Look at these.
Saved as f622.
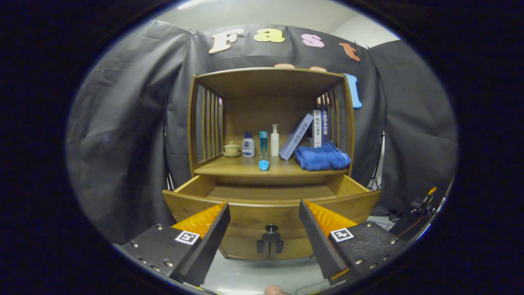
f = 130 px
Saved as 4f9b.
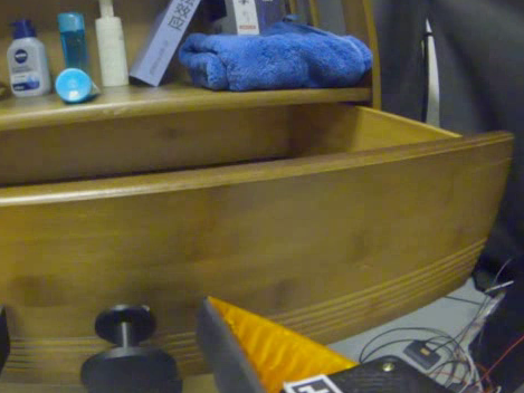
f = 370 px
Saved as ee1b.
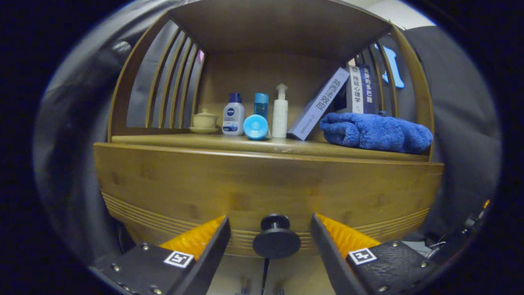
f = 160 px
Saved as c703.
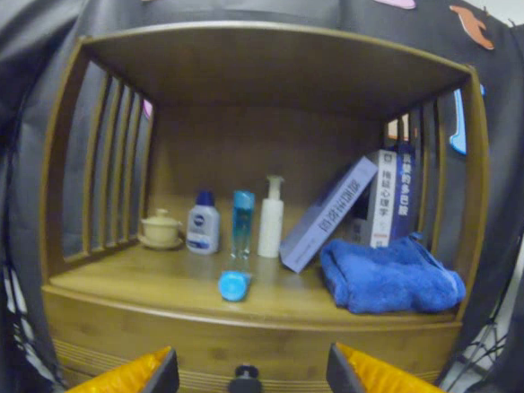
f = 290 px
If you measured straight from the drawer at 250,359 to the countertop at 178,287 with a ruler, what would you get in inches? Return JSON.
{"value_in": 5.5}

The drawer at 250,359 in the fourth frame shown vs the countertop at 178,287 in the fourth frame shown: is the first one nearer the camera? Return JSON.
{"value": true}

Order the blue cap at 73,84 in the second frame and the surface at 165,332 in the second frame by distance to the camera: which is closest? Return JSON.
{"value": "surface at 165,332 in the second frame"}

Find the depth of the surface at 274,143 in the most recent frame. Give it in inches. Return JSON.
{"value_in": 25.0}

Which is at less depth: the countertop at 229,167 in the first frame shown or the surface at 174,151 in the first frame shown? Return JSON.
{"value": "countertop at 229,167 in the first frame shown"}

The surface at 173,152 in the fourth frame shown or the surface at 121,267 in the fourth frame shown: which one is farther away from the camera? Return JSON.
{"value": "surface at 173,152 in the fourth frame shown"}

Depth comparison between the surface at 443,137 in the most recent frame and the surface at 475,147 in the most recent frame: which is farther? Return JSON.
{"value": "surface at 443,137 in the most recent frame"}

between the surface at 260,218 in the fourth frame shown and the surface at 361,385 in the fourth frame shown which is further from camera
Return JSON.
{"value": "surface at 260,218 in the fourth frame shown"}

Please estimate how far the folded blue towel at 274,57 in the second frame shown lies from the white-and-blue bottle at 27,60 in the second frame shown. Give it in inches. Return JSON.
{"value_in": 14.0}

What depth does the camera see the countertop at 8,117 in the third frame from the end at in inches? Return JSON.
{"value_in": 8.9}

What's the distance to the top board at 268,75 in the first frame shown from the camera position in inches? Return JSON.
{"value_in": 15.8}

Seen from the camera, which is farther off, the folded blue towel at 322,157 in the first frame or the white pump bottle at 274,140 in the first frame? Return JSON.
{"value": "white pump bottle"}

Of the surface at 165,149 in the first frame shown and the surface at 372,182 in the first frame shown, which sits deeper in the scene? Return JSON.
{"value": "surface at 372,182 in the first frame shown"}

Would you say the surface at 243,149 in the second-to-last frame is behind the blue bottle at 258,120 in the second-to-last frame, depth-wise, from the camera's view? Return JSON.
{"value": false}

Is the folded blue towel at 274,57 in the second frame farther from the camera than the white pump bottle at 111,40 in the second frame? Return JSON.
{"value": false}

